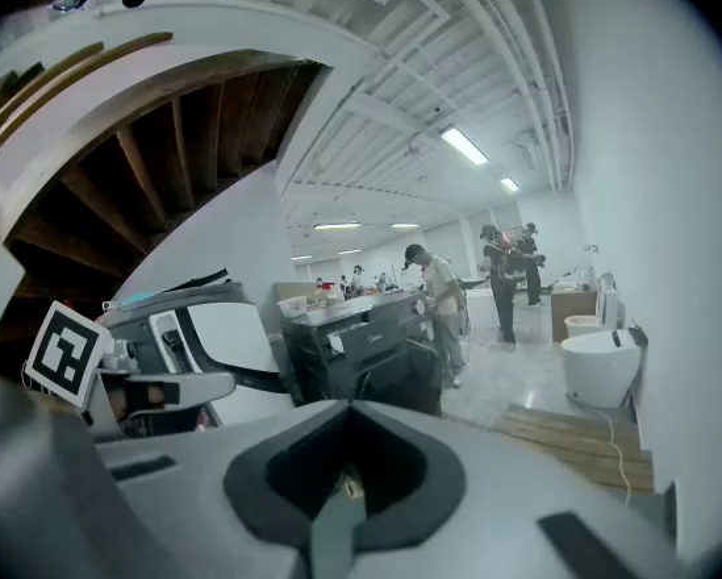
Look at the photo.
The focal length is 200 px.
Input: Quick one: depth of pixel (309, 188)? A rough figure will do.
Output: ~275 cm
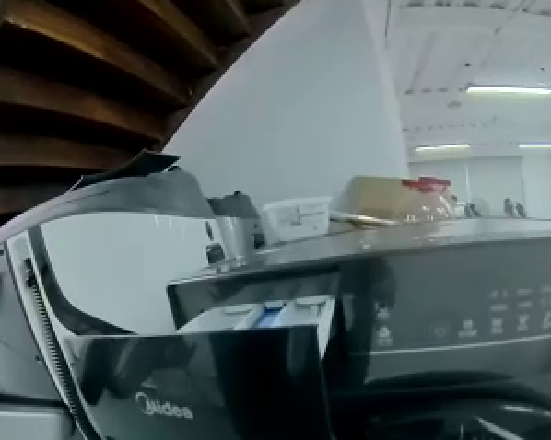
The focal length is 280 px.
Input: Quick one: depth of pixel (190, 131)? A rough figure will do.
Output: ~174 cm
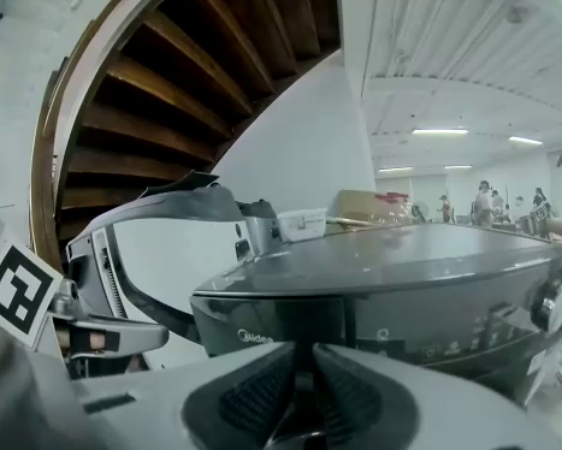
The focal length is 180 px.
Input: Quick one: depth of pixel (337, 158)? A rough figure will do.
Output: ~151 cm
